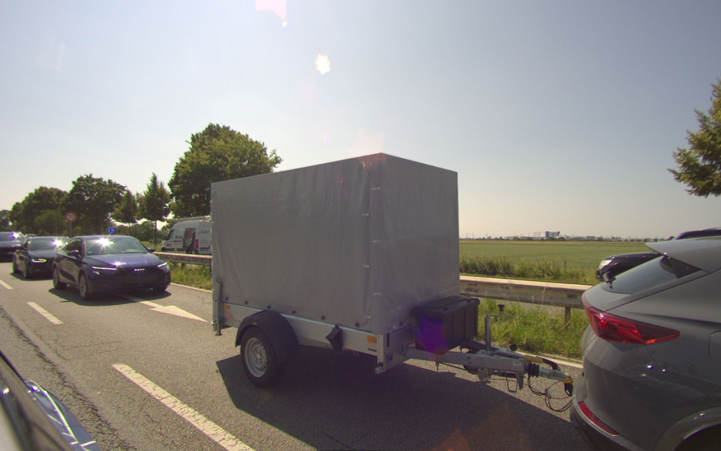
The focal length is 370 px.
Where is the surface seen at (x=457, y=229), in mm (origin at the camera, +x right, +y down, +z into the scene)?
(1037, 56, 3792)

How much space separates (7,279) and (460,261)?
1597 cm

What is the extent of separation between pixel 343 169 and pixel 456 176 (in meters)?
1.31

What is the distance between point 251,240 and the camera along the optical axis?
398 cm

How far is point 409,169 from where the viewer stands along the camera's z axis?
10.2ft

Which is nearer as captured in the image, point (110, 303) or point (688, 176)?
point (110, 303)

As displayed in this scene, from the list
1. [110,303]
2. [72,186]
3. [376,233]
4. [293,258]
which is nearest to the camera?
[376,233]

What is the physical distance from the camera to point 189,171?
105ft

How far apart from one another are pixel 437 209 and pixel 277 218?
1.55 m

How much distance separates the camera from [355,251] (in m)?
2.99

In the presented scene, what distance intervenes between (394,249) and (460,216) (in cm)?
120

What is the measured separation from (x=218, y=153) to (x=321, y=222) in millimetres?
32741

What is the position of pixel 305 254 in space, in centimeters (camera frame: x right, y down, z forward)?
(-45, 26, 338)

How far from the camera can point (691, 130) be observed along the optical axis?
1481 cm

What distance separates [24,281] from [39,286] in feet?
5.88

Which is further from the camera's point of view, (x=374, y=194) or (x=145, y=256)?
(x=145, y=256)

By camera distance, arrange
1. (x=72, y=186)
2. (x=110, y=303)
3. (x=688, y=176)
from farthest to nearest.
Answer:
(x=72, y=186)
(x=688, y=176)
(x=110, y=303)

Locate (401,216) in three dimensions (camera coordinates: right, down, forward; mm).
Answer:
(379, -61, 3046)

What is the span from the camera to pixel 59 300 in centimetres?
861

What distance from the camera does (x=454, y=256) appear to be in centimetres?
372

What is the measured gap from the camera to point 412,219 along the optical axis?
315 cm

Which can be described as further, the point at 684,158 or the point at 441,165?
the point at 684,158

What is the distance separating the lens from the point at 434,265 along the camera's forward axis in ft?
11.2
